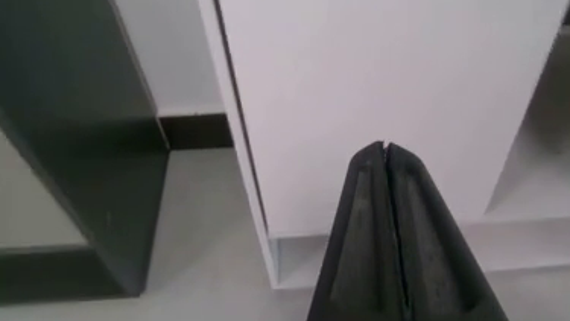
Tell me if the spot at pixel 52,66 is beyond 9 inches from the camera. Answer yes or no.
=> yes
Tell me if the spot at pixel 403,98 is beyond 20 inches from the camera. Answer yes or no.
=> no
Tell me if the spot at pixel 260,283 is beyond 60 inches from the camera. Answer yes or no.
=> no
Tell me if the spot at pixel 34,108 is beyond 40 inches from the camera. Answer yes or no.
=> no
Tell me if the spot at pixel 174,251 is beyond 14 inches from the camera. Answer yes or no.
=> yes
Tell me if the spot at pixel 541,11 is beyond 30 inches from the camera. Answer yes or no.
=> no
